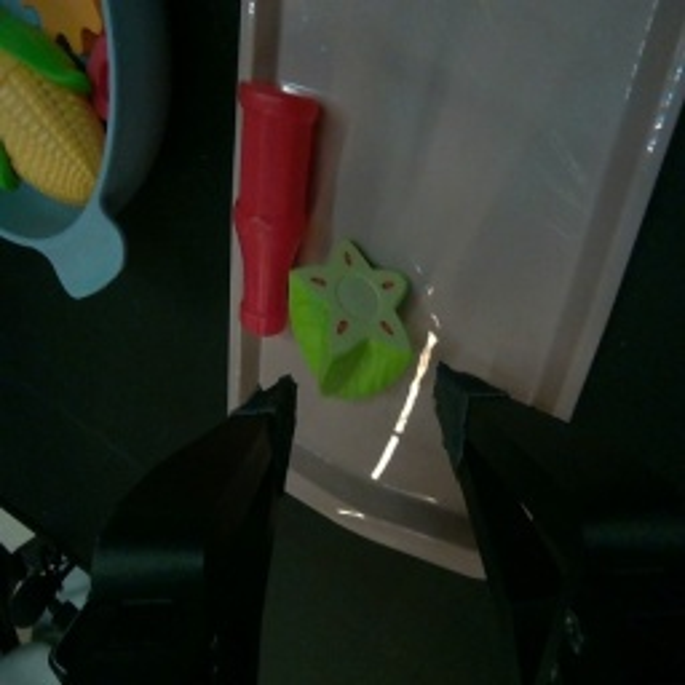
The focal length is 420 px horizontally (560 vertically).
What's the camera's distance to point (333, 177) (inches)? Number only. 6.8
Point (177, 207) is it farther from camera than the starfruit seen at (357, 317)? Yes
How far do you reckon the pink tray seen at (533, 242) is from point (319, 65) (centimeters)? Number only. 9.6
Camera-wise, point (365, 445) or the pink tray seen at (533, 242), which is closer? pink tray seen at (533, 242)
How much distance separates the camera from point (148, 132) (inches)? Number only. 6.2
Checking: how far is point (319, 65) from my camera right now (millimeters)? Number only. 162
